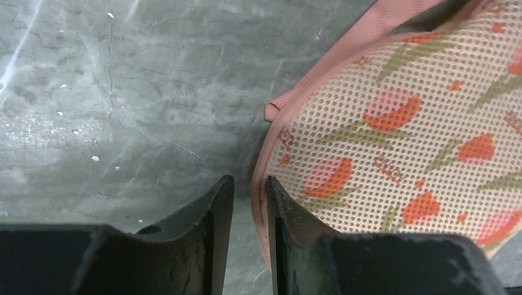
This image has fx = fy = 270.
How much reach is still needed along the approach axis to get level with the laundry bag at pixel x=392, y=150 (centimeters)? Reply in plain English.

Around 1.6 cm forward.

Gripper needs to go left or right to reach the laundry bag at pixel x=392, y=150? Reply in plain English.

It's right for the laundry bag at pixel x=392, y=150.

